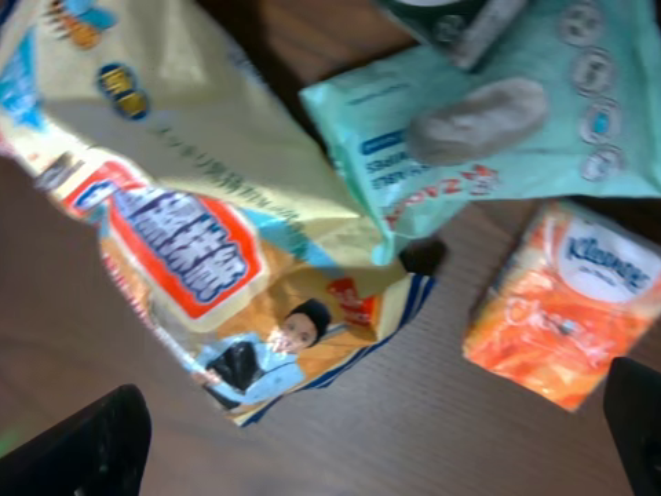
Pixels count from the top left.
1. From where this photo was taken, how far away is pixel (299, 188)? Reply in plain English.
Close to 171 mm.
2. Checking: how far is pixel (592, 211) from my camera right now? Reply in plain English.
Roughly 155 mm.
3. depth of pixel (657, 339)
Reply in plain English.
It's roughly 183 mm from the lens.
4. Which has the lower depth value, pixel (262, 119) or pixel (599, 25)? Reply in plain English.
I'd say pixel (599, 25).
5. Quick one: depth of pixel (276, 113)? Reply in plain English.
Close to 181 mm.
